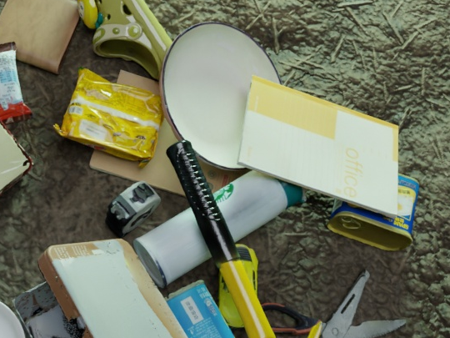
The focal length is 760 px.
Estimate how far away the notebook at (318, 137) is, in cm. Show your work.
Opposite edges: (243, 119), (398, 173)
True span across the line of sight: about 20.2 cm
Span in pixels = sqrt((398 - 243)^2 + (173 - 119)^2) = 164 px
Depth = focal length * true span / span in pixels = 760 * 20.2 / 164 = 93.6 cm
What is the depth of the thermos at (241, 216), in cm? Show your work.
Opposite edges: (152, 278), (299, 186)
True span across the line of sight: about 20.9 cm
Span in pixels = sqrt((299 - 152)^2 + (278 - 186)^2) = 173 px
Depth = focal length * true span / span in pixels = 760 * 20.9 / 173 = 91.8 cm
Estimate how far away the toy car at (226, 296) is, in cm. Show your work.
Opposite edges: (239, 244), (236, 328)
True span across the line of sight: about 10.0 cm
Span in pixels = sqrt((239 - 236)^2 + (328 - 244)^2) = 84 px
Depth = focal length * true span / span in pixels = 760 * 10.0 / 84 = 90.5 cm
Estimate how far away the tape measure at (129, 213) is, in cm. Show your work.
Opposite edges: (108, 228), (153, 188)
True span across the line of sight: about 7.2 cm
Span in pixels = sqrt((153 - 108)^2 + (228 - 188)^2) = 60 px
Depth = focal length * true span / span in pixels = 760 * 7.2 / 60 = 91.2 cm
